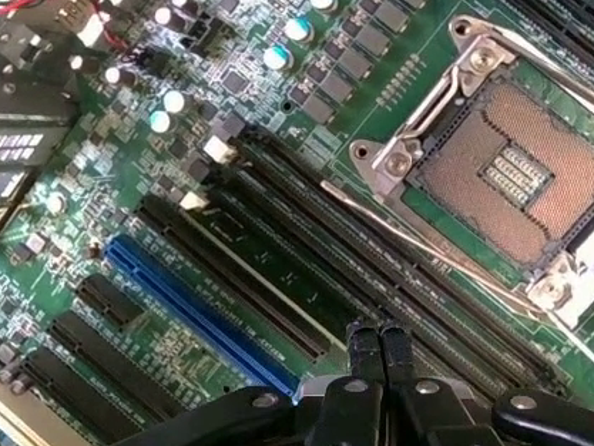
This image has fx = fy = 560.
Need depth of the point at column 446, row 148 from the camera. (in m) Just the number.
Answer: 0.193
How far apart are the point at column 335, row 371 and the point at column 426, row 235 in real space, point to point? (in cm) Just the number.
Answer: 6.2
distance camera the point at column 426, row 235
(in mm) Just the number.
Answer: 201
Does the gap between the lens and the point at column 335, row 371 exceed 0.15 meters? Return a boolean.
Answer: true
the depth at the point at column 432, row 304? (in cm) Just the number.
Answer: 20.3
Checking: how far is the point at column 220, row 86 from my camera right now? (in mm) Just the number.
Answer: 209
